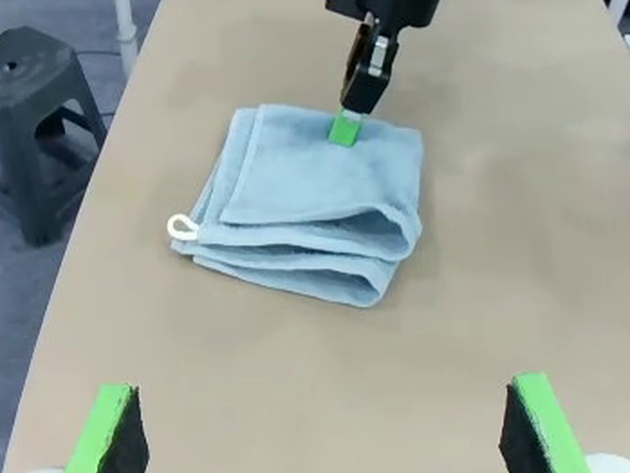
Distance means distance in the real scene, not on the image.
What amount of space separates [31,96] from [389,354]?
44.33 inches

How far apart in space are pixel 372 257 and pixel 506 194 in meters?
0.157

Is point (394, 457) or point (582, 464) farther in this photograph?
point (394, 457)

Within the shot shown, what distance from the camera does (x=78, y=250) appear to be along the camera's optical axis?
519mm

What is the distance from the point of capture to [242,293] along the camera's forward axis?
1.654 feet

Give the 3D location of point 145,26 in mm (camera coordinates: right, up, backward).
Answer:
(-593, 729, -2149)

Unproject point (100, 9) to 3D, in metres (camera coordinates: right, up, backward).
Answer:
(-0.796, 0.832, -2.233)

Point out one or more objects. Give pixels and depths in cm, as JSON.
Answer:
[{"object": "black stool", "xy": [20, 116], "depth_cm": 130.4}]

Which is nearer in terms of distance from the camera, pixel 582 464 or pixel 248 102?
pixel 582 464

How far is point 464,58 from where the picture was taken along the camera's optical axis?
71.2cm

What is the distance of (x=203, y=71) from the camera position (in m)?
0.669

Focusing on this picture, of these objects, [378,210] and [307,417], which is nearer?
[307,417]

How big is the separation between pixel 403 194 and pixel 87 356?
289mm

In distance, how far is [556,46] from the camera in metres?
0.748

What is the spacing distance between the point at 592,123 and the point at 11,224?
1.487 m

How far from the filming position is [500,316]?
0.505m

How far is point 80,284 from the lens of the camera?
19.64 inches

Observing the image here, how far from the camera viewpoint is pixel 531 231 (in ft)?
1.845
